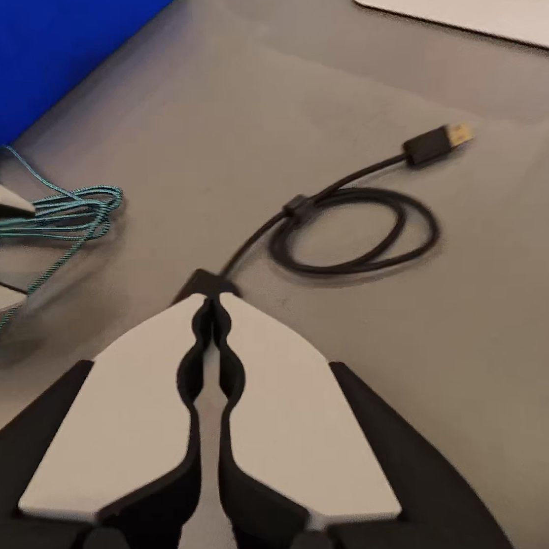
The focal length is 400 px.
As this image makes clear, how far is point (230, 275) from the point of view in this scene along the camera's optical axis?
25.1 centimetres

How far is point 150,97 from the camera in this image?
0.360 meters

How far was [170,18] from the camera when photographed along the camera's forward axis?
0.419 meters

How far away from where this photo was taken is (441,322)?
0.717 feet

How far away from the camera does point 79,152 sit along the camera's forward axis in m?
0.337

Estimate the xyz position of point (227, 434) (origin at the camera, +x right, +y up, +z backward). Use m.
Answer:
(-0.010, -0.031, -0.072)

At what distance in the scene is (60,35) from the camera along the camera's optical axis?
0.353 m

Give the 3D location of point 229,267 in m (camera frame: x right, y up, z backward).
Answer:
(-0.031, 0.001, -0.248)

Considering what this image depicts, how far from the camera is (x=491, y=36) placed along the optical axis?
0.325 meters

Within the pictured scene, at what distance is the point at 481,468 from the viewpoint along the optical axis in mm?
180

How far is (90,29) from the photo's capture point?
0.375 meters

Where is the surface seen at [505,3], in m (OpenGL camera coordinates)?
(0.152, 0.180, -0.334)

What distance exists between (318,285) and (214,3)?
332mm
